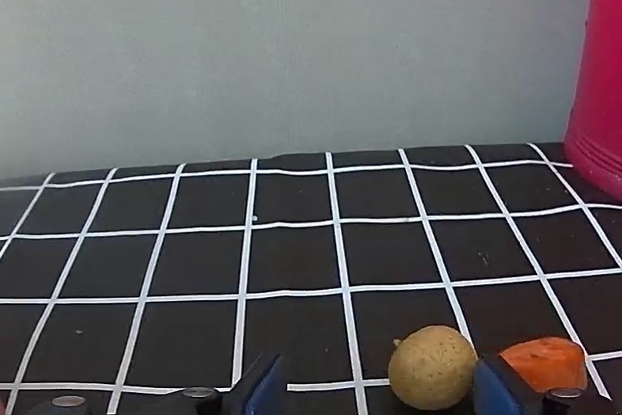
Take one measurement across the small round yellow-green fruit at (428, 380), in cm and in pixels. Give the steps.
Actual size: about 2.5 cm
Opposite edges: (423, 410), (439, 326)
Apparent size = sqrt((439 - 423)^2 + (410 - 326)^2) = 86 px
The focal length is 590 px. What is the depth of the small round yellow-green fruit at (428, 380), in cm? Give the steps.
Distance = focal length * actual size / apparent size = 590 * 2.5 / 86 = 17.2 cm
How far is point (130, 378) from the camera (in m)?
0.180
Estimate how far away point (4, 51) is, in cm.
29.4
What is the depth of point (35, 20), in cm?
28.9
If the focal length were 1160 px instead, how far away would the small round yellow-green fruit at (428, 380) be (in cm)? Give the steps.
Distance = focal length * actual size / apparent size = 1160 * 2.5 / 86 = 33.7 cm
